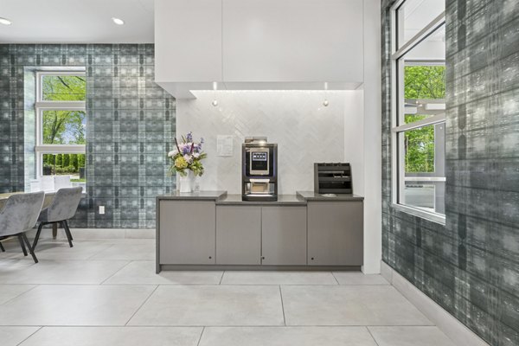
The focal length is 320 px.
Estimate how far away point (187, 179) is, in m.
3.814
